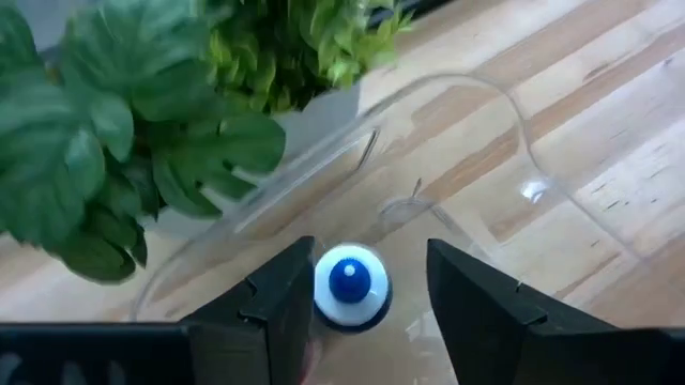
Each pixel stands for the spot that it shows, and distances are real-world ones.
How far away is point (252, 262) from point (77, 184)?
0.128 meters

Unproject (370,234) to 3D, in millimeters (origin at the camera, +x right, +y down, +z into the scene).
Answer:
(17, 26, 229)

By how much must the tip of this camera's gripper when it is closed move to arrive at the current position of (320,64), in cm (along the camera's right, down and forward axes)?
(-1.9, -6.4, 0.9)

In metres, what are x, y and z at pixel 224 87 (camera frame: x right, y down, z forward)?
(-0.047, -0.042, 0.133)

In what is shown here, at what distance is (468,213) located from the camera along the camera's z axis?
23.4cm

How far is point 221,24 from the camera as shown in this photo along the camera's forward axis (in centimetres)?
12.8

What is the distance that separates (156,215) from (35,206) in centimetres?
3.4

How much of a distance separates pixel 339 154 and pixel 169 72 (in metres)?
0.147

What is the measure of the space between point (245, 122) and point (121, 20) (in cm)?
5.2

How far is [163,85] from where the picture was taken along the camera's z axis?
4.53 inches

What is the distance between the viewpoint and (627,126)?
0.255m

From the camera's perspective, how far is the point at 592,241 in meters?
0.225

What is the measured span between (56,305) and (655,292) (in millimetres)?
372

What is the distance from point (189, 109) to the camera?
12.2 cm

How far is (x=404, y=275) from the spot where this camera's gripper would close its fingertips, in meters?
0.117

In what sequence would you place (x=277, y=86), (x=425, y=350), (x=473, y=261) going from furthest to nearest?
(x=425, y=350), (x=277, y=86), (x=473, y=261)

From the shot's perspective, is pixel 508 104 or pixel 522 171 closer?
pixel 522 171

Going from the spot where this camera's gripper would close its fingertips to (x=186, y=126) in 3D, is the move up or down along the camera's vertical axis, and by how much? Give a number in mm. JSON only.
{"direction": "up", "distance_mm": 45}

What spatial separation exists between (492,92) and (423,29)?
0.082 m

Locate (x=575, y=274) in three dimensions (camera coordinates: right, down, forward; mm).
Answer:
(146, 50, 218)

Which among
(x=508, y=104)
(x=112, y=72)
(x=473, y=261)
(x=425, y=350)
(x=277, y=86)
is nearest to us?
(x=473, y=261)

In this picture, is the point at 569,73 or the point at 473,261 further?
the point at 569,73

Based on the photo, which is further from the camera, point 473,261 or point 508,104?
point 508,104

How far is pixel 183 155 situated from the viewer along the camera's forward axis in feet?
0.424

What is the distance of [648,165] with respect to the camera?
243 millimetres

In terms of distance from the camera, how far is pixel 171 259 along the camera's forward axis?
0.223 metres

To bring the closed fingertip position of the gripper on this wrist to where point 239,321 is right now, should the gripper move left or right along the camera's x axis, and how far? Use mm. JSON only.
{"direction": "left", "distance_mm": 28}
